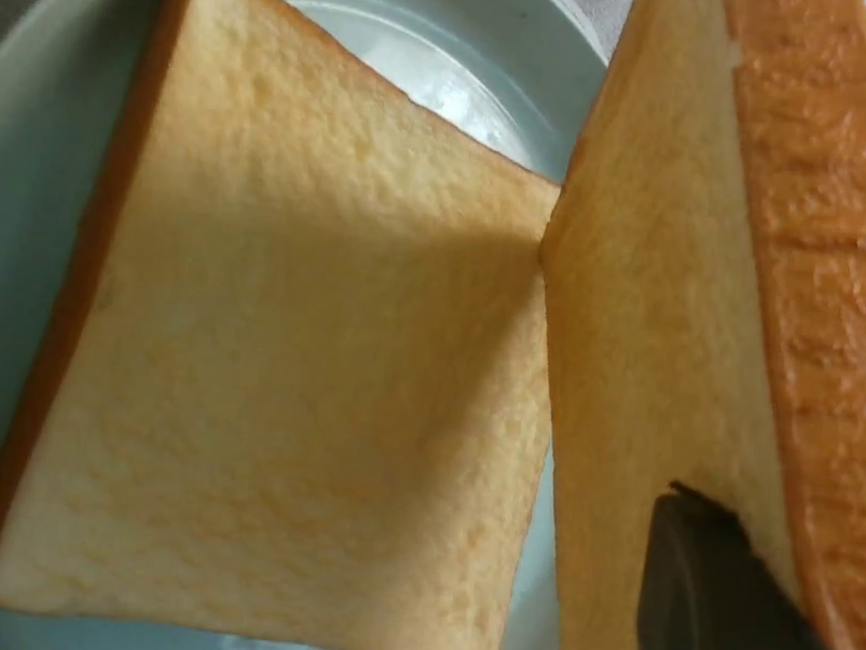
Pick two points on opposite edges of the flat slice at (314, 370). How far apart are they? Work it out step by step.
Real size ~ 10.7 cm
Opposite edges: (221, 632), (410, 101)
Size in the image = sqrt((410 - 221)**2 + (632 - 101)**2) = 564 px
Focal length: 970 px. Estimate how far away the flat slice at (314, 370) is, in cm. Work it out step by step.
Distance from the camera = focal length * real size / size in the image = 970 * 10.7 / 564 = 18.4 cm
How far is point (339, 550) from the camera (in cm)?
18.5
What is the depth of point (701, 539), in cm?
10.3
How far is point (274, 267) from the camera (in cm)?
17.6
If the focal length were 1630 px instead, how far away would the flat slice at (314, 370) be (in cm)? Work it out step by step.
Distance from the camera = focal length * real size / size in the image = 1630 * 10.7 / 564 = 30.9 cm
